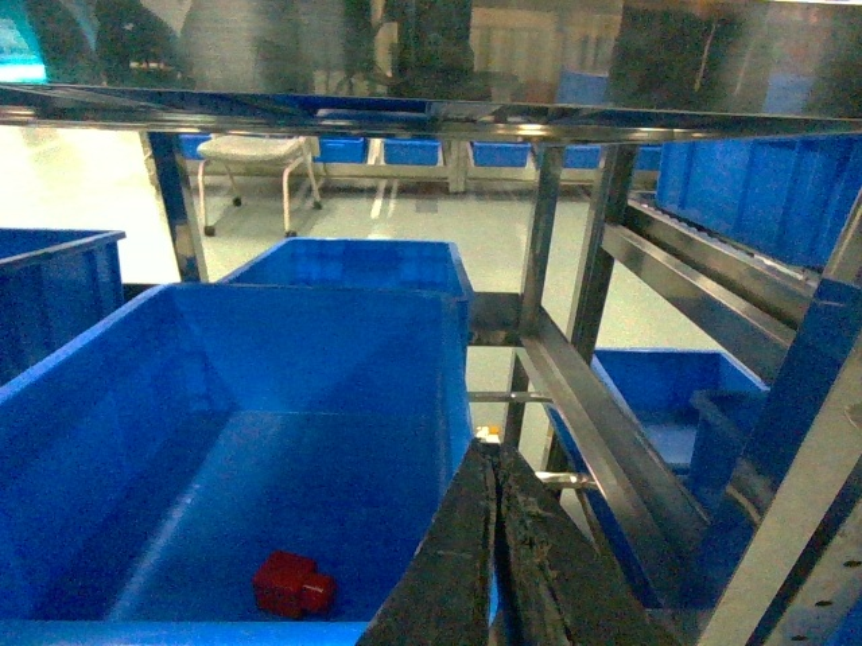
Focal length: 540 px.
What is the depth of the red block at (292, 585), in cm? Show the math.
Real size ≈ 6.0 cm
Edge pixels: (254, 576), (333, 596)
Size in pixels = sqrt((333 - 254)^2 + (596 - 576)^2) = 81 px
Depth = focal length * real size / size in pixels = 540 * 6.0 / 81 = 40.0 cm
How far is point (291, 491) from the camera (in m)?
0.534
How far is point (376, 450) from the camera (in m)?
0.597
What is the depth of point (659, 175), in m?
1.026
